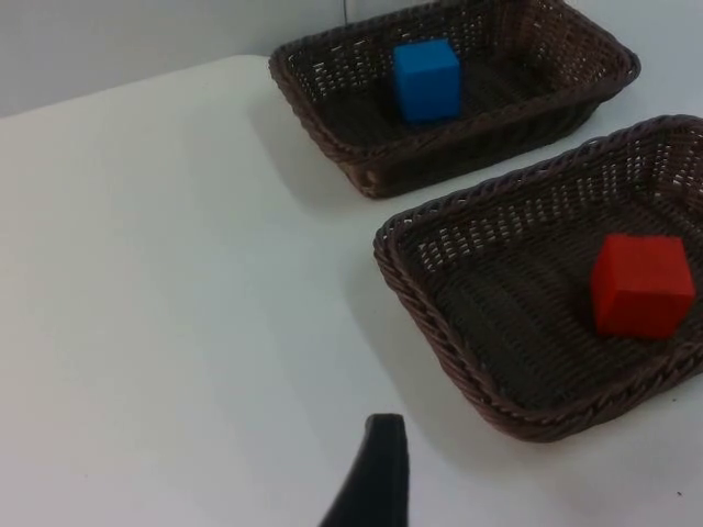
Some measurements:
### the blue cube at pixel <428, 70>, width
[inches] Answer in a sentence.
The width across the blue cube at pixel <428, 70> works out to 2.2 in.

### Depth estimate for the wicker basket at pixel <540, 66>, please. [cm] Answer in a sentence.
The wicker basket at pixel <540, 66> sits 66.8 cm from the camera.

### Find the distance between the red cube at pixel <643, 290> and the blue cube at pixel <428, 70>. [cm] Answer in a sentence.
The red cube at pixel <643, 290> and the blue cube at pixel <428, 70> are 27.1 cm apart.

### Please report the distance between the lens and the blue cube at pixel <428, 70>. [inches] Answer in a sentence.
Relative to the camera, the blue cube at pixel <428, 70> sits at a depth of 23.0 in.

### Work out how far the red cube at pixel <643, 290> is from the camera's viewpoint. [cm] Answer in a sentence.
The estimated depth of the red cube at pixel <643, 290> from the camera is 42.6 cm.

